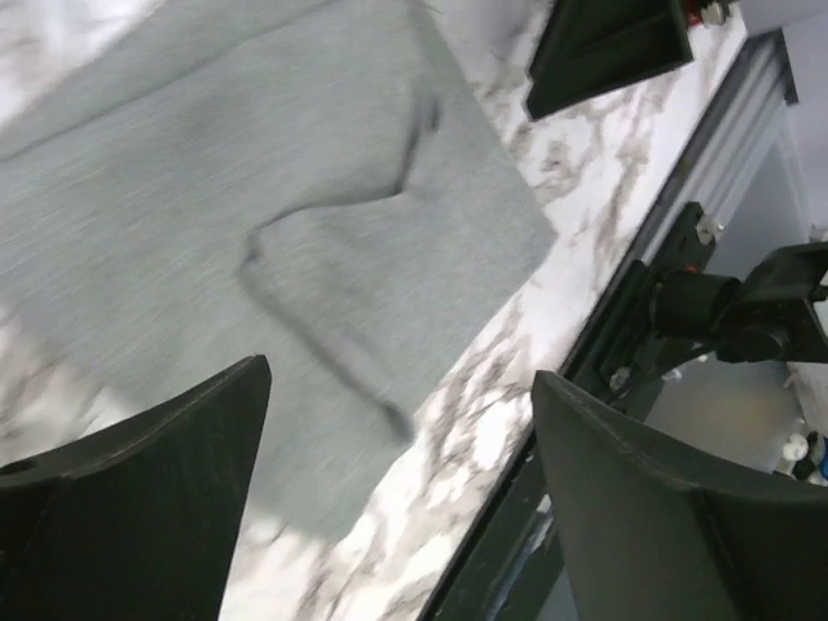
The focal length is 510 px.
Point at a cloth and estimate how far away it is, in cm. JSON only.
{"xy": [282, 181], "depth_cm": 25.6}
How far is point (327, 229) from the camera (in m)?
0.275
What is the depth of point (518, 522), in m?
0.423
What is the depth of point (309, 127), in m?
0.259
